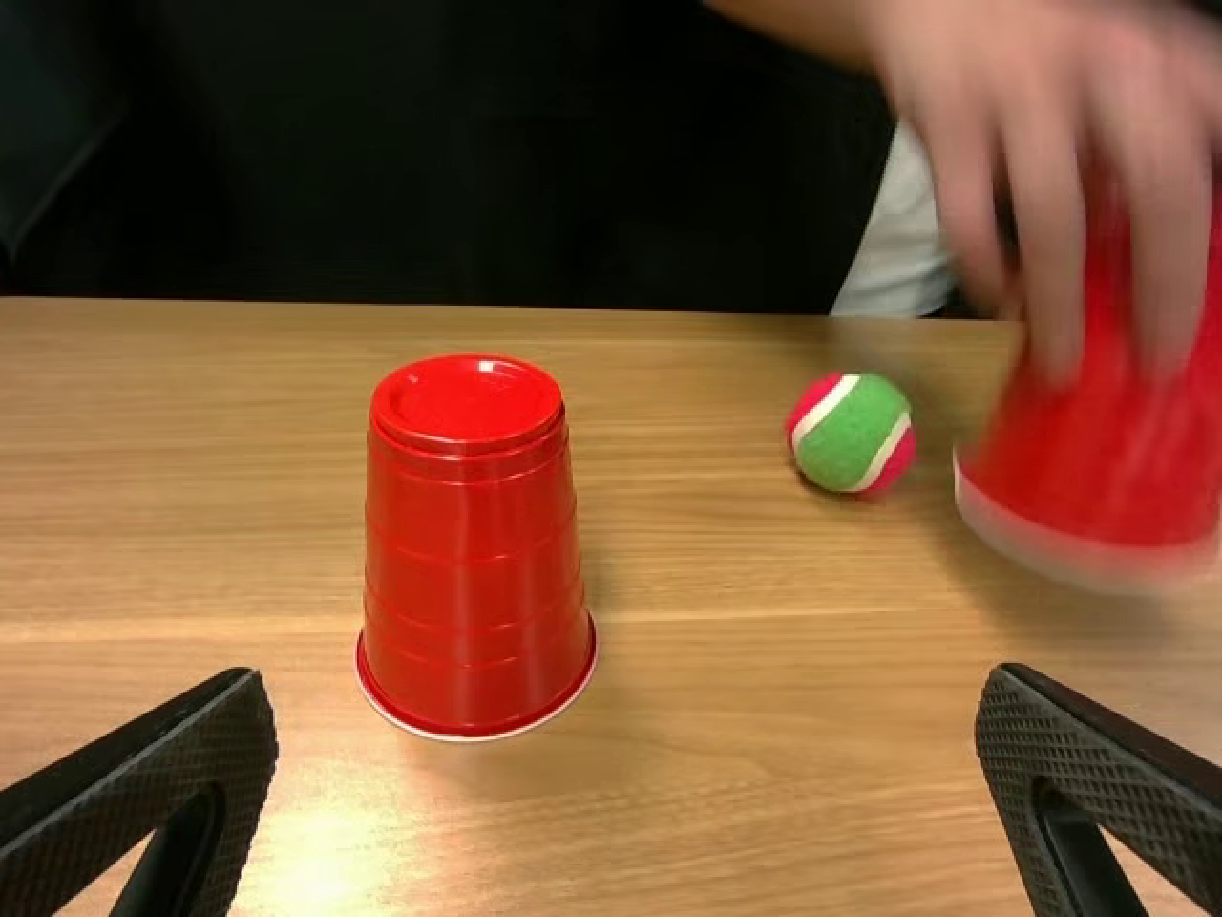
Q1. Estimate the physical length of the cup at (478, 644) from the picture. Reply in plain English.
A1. About 135 mm.

